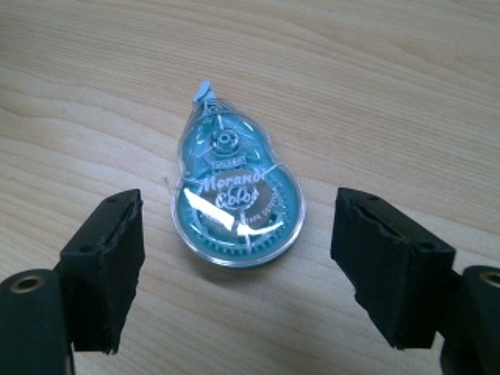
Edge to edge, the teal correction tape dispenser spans 5 centimeters.
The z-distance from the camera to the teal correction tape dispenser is 13 centimeters.
